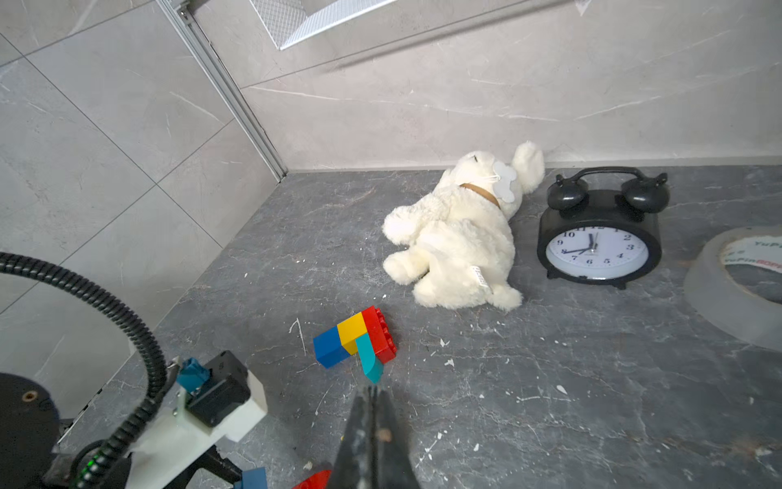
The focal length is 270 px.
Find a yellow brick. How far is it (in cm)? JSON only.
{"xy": [351, 328], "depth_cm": 36.6}
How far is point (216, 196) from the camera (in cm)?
73.4
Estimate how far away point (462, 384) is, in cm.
30.6
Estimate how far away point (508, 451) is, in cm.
25.9
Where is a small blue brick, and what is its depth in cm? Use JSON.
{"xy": [330, 350], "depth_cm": 35.7}
